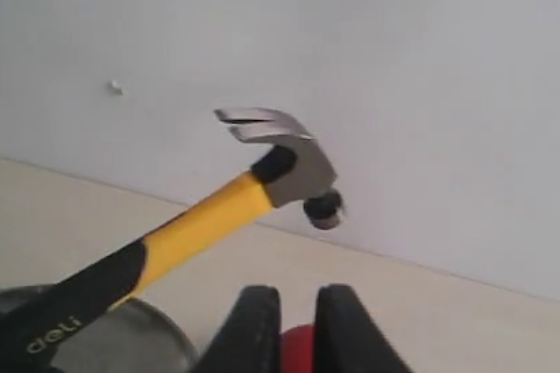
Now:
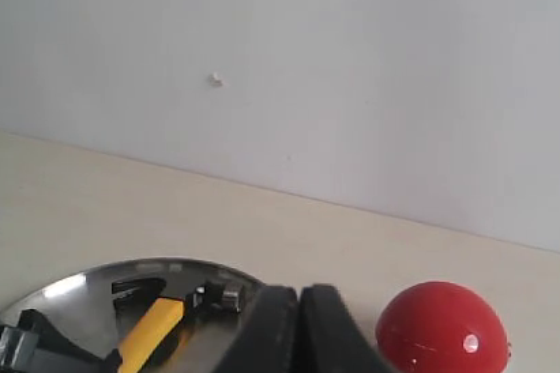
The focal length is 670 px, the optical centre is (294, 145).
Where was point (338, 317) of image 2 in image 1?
on the gripper
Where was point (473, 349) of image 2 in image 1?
out of view
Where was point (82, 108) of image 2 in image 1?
out of view
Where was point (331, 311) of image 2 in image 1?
on the gripper
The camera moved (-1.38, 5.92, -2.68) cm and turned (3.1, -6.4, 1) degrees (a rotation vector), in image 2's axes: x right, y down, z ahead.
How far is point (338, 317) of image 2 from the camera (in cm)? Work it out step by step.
Same point in image 1: it moves with the camera, so can't triangulate
Estimated depth ≈ 10.2 cm
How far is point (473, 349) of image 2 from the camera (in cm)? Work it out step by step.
Same point in image 1: out of view, so can't triangulate
Estimated depth ≈ 44.8 cm
